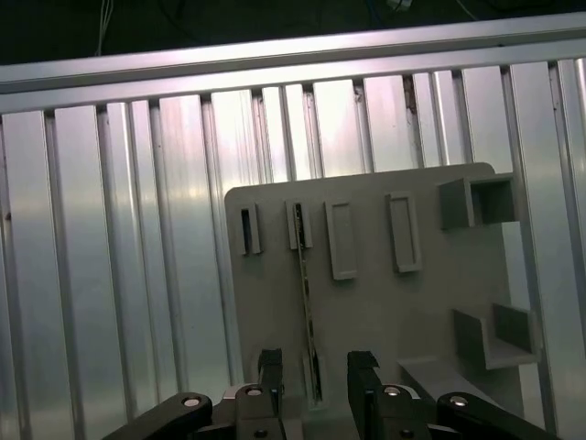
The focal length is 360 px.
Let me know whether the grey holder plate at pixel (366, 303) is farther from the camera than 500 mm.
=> No
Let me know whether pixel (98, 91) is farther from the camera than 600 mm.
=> No
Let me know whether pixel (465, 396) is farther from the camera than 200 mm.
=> No
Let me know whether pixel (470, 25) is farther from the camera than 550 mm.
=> No
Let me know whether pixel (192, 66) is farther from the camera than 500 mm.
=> No
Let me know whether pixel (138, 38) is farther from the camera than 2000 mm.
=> No
